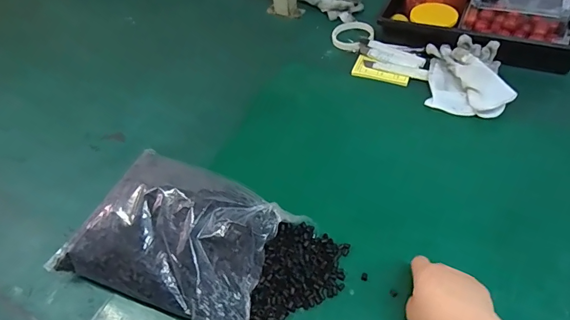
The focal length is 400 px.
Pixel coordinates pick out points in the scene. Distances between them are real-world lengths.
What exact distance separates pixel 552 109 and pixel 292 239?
484 mm

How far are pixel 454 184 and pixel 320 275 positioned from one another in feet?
0.75

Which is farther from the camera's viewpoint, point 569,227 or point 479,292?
point 569,227

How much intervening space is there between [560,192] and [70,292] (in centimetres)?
65.9

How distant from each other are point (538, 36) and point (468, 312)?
58.0 centimetres

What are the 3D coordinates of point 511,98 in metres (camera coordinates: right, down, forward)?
(0.372, -0.102, 0.647)

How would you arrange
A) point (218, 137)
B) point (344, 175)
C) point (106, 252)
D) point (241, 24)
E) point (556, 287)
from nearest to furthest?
point (556, 287), point (106, 252), point (344, 175), point (218, 137), point (241, 24)

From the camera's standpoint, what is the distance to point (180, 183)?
0.54 meters

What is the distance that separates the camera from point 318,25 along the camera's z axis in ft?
3.00

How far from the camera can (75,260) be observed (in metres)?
0.52

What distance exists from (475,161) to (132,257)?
48.2 centimetres

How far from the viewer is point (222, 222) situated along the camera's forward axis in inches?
18.87

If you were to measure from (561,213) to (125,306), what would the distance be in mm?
563

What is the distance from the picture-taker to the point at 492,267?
47.7 centimetres

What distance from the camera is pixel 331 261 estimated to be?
509mm

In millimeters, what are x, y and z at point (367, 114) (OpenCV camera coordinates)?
(143, -79, 688)

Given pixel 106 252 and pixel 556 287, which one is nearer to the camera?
pixel 556 287

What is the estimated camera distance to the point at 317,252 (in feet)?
1.69

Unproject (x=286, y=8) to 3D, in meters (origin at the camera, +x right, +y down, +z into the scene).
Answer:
(0.003, -0.352, 0.932)

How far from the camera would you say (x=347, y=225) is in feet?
1.79

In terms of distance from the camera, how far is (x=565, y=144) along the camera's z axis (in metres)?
0.58

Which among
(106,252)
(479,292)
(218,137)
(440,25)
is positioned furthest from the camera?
(440,25)

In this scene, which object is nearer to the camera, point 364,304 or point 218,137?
point 364,304
